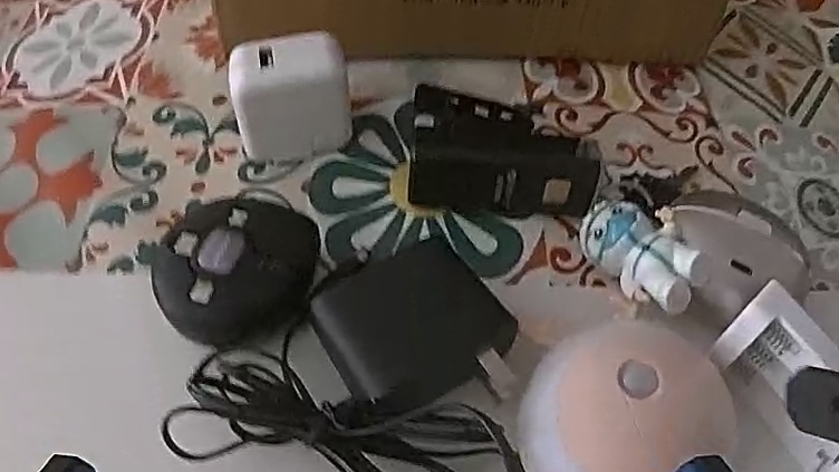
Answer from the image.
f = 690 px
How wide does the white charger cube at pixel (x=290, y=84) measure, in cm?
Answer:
About 4.3 centimetres
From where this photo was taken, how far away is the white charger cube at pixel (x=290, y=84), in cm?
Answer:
About 24.7 centimetres
